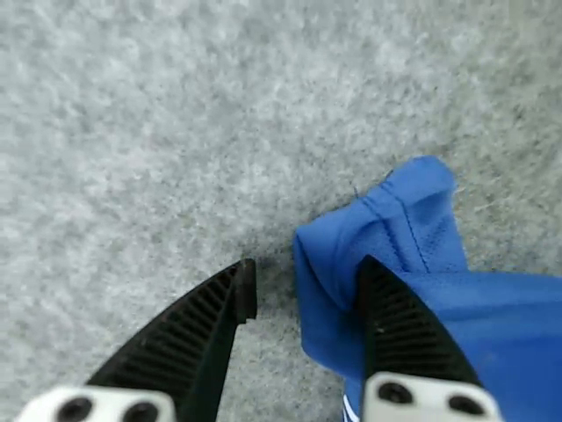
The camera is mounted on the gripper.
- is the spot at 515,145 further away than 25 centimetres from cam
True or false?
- false
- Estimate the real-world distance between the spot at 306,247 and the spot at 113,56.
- I'd say 7.4 centimetres.
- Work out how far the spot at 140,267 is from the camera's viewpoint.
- Depth: 12.5 centimetres.
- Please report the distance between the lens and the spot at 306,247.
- The depth is 12.0 centimetres.
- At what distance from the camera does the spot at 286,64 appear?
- Estimated at 10.6 centimetres.
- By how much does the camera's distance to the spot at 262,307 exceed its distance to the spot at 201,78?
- It's 2.6 centimetres farther away.
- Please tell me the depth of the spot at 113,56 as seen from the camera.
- Roughly 10.3 centimetres.
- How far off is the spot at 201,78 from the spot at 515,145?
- Best guess: 9.2 centimetres.
